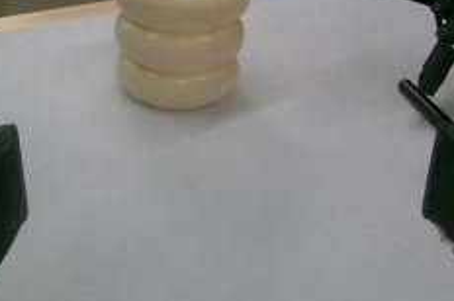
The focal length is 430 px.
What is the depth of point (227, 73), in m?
0.34
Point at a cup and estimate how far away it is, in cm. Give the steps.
Pixel: (181, 32)
Edge pixels: (117, 32), (244, 28)
Apparent size = √((244 − 117)² + (32 − 28)²) = 127 px
Physical size ≈ 9.6 cm
Depth = focal length × physical size ÷ apparent size = 430 × 9.6 ÷ 127 = 32.5 cm
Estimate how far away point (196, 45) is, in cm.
30.1
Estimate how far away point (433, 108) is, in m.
0.34
